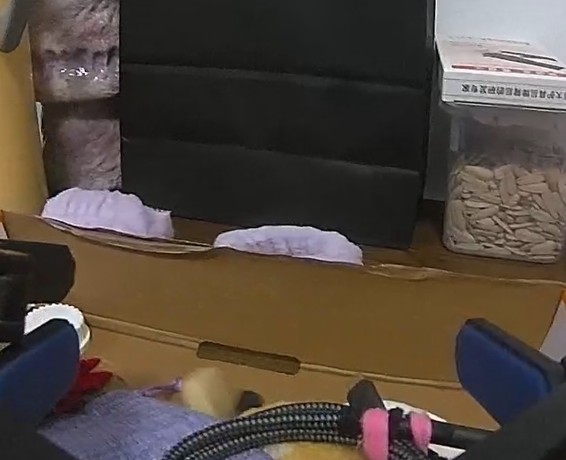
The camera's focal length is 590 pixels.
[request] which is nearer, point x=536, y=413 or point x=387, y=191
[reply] point x=536, y=413
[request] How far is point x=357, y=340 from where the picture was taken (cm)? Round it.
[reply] 30 centimeters
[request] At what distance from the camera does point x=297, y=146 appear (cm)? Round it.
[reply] 45 centimeters
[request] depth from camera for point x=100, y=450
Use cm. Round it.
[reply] 20 centimeters
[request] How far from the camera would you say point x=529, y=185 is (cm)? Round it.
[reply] 40 centimeters
